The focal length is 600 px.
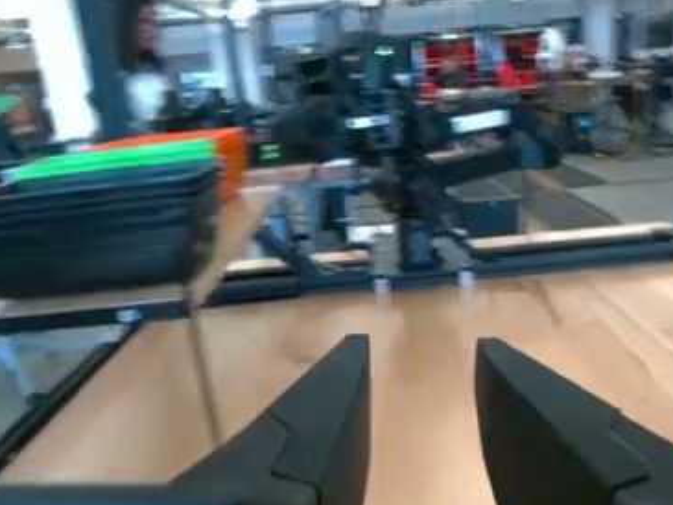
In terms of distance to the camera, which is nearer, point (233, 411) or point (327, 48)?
point (233, 411)

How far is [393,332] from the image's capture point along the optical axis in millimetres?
629

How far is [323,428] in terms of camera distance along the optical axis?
0.069 m

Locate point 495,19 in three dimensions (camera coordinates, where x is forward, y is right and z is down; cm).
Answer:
(497.3, 134.6, -197.6)

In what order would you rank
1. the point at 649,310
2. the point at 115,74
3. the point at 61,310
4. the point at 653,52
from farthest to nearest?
the point at 653,52, the point at 115,74, the point at 649,310, the point at 61,310

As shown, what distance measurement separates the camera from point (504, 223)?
8.927 feet

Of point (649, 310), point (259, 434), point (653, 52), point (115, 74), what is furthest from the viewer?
point (653, 52)

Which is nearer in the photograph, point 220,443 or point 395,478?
point 395,478

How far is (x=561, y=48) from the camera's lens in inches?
202.11

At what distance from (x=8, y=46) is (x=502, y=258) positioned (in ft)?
15.481

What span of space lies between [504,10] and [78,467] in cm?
528.1

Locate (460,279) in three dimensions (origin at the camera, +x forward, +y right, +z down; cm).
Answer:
(75.2, 15.9, 3.4)

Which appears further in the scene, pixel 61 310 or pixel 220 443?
pixel 220 443

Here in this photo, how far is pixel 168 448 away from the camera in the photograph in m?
0.459

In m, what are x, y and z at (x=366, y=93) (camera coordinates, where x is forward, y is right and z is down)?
(0.621, 0.031, -0.166)

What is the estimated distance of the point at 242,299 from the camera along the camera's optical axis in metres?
0.787

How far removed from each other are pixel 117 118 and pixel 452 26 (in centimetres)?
469.1

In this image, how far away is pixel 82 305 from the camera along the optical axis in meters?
0.357

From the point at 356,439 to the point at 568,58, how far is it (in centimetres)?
576.3

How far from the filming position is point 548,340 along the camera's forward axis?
566 millimetres

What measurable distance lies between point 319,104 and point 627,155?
6.245 m

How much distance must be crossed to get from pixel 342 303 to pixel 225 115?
1937mm

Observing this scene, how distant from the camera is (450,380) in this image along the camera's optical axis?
51.2 cm
